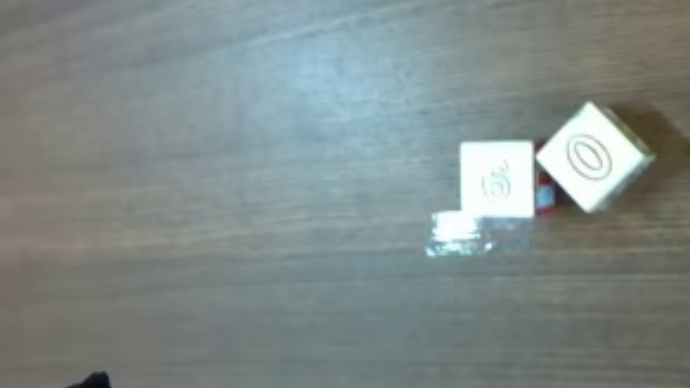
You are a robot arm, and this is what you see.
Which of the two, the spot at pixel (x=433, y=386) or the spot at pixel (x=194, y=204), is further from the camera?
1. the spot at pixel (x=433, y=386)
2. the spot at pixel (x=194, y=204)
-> 2
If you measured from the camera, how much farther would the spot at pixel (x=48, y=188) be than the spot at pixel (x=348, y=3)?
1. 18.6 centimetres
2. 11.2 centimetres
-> 2
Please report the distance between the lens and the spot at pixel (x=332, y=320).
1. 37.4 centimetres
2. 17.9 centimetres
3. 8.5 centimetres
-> 1
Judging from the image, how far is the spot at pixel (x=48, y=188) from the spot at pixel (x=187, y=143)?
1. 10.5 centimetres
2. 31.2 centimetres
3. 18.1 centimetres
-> 1
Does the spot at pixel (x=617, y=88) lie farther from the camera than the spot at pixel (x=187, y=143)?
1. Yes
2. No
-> 2
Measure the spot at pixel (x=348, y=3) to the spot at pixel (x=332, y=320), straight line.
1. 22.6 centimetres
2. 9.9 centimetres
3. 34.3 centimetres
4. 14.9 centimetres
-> 4
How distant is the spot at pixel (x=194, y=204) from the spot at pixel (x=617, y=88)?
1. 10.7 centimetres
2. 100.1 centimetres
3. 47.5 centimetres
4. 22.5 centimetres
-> 4
